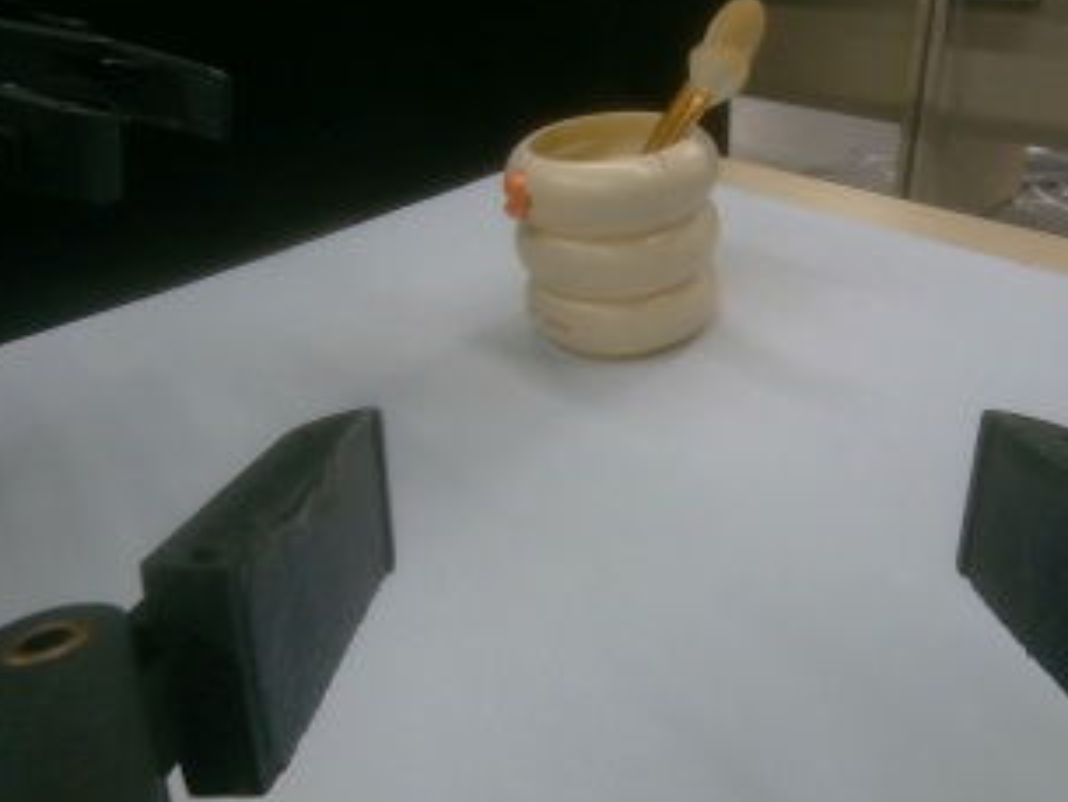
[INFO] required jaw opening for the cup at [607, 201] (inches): 3.7
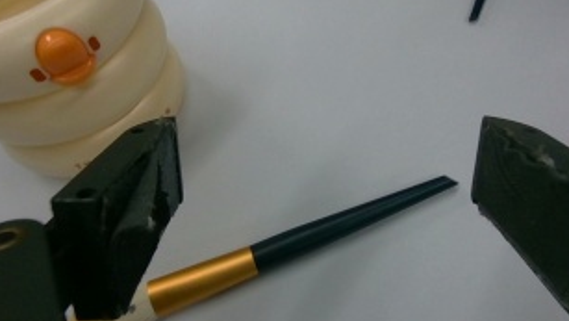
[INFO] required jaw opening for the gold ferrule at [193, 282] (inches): 0.5
